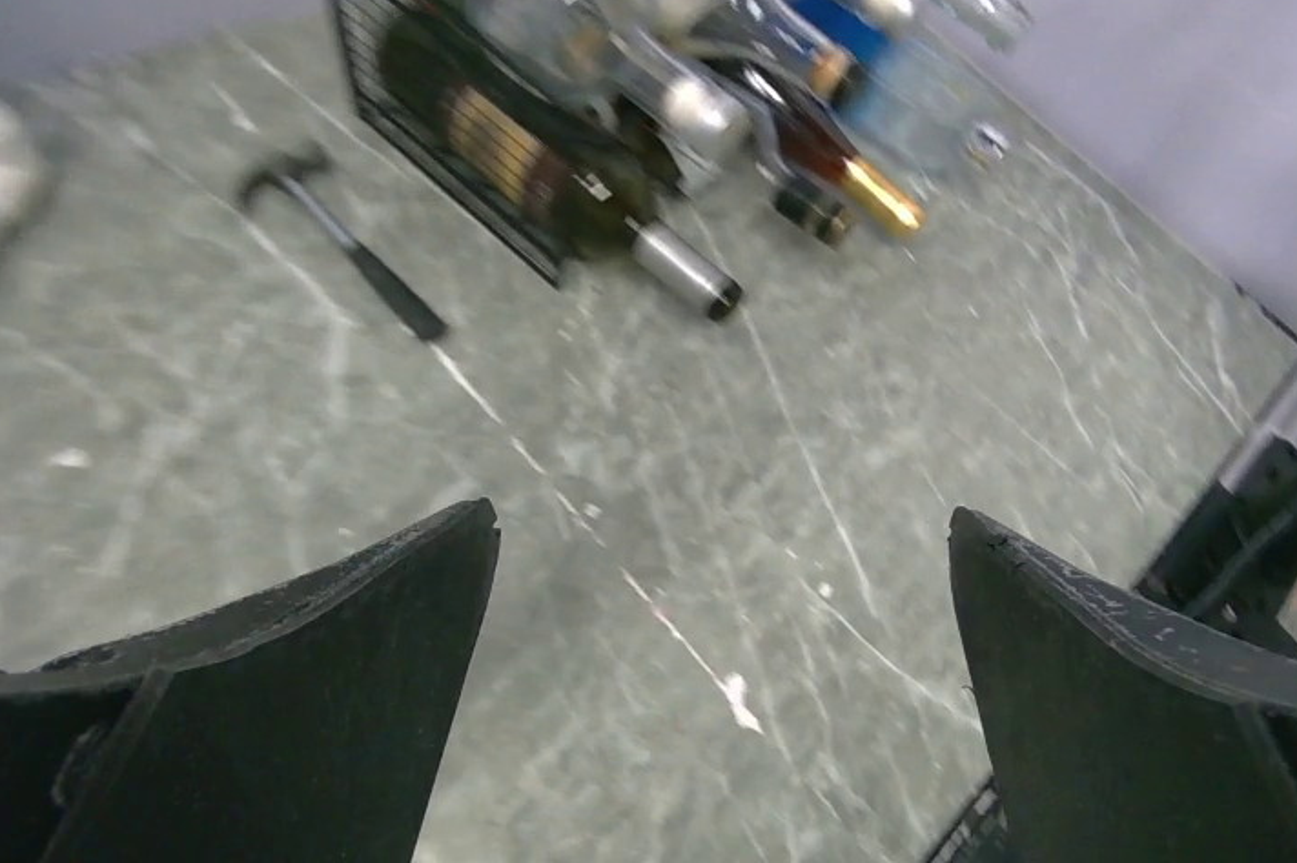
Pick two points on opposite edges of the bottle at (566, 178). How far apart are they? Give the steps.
True size ~ 28.5 cm
Edge pixels: (380, 46), (738, 301)
Size in pixels = sqrt((738 - 380)**2 + (301 - 46)**2) = 440 px
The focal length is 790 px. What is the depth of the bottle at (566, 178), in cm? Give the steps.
Distance from the camera = focal length * true size / size in pixels = 790 * 28.5 / 440 = 51.2 cm
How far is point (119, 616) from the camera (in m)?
0.364
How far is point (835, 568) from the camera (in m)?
0.470
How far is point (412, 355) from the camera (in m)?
0.467
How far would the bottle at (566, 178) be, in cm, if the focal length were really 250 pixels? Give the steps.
Distance from the camera = focal length * true size / size in pixels = 250 * 28.5 / 440 = 16.2 cm
